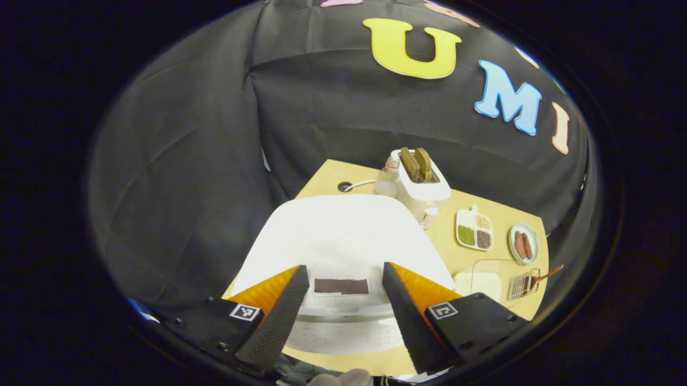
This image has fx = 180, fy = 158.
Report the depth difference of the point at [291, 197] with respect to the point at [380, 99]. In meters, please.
From the viewpoint, the point at [291, 197] is farther than the point at [380, 99] by approximately 0.542 m.
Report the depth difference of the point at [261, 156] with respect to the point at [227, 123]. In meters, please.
From the viewpoint, the point at [261, 156] is farther than the point at [227, 123] by approximately 0.241 m.
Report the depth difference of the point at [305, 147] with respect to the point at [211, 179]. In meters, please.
From the viewpoint, the point at [305, 147] is farther than the point at [211, 179] by approximately 0.205 m.
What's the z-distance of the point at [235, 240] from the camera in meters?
Measured from the camera, the point at [235, 240] is 0.776 m away.
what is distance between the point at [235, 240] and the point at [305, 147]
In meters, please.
Taking depth into account, the point at [235, 240] and the point at [305, 147] are 0.684 m apart.
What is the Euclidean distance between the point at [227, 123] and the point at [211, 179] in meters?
distance from the point at [227, 123] to the point at [211, 179] is roughly 0.289 m
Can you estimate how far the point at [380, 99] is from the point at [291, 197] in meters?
The actual distance between the point at [291, 197] and the point at [380, 99] is close to 0.843 m.
